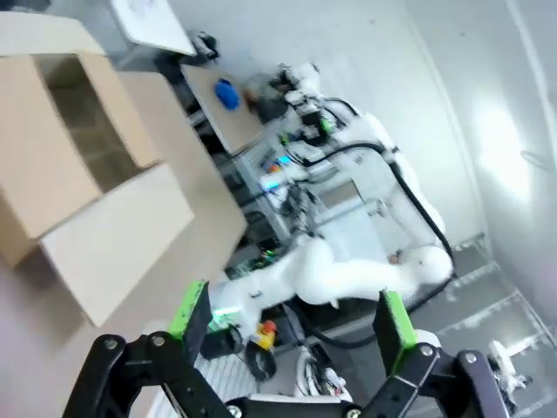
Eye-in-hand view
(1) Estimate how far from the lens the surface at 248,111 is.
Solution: The surface at 248,111 sits about 237.0 centimeters away.
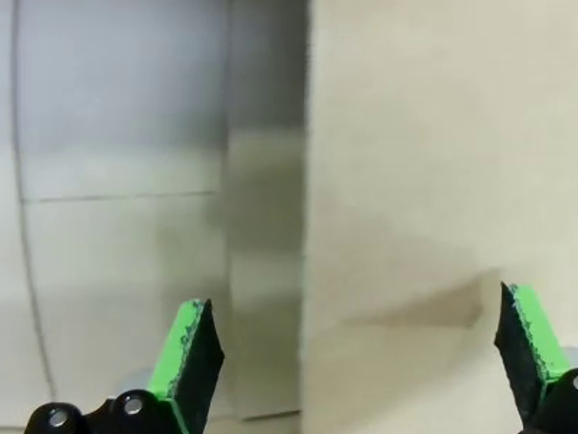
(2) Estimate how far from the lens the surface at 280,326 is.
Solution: The surface at 280,326 sits about 26.3 centimeters away.
